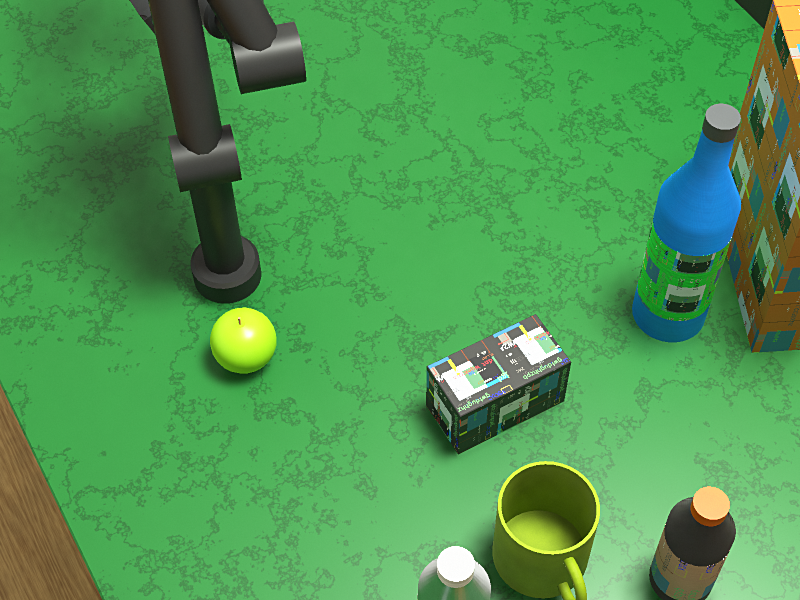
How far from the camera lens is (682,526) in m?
1.148

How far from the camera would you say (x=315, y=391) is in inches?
53.88

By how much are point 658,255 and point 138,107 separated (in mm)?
646

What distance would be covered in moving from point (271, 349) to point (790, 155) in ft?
1.731

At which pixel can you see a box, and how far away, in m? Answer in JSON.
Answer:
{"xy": [497, 383], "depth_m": 1.284}

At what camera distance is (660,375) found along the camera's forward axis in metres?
1.376

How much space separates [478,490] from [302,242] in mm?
348

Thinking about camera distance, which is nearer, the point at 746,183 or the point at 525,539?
the point at 525,539

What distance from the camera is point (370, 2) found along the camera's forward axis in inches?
66.22

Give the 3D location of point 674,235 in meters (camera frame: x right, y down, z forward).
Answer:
(0.254, -0.060, 1.263)

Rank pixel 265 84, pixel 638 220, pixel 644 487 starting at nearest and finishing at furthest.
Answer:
pixel 265 84, pixel 644 487, pixel 638 220

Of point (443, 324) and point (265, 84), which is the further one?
point (443, 324)

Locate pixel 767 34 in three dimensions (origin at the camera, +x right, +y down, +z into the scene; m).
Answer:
(0.344, -0.248, 1.274)

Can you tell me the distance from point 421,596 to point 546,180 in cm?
56.9

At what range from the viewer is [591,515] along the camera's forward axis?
1.217 metres

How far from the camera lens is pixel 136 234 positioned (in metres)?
1.482

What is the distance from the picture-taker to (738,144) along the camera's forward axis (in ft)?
4.561

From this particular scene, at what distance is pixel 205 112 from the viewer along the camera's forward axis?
123.6 cm
